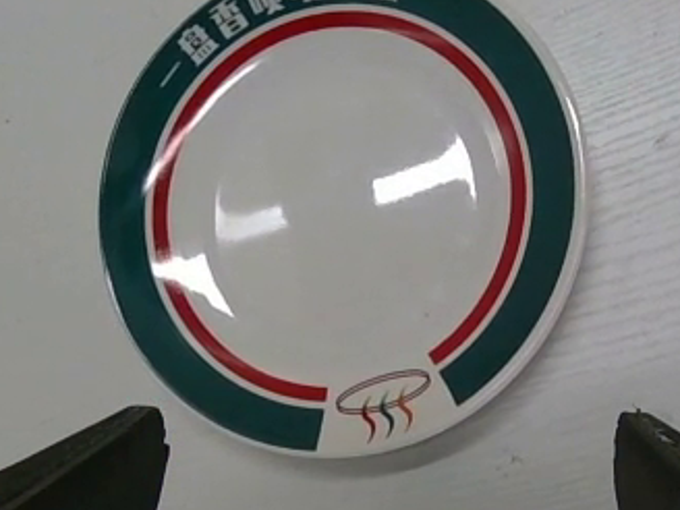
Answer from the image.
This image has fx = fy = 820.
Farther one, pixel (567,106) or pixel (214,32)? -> pixel (214,32)
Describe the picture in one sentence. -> A shiny white plate with a green rim, a red ring and a small steaming-dish logo lies on a pale surface, with dark gripper fingers at the lower corners.
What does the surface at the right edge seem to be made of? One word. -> Wood
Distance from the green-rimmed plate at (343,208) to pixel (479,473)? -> 109 millimetres
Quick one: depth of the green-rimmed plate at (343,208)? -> 305 millimetres
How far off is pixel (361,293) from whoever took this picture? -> 297 millimetres
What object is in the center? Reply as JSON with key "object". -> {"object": "plate"}
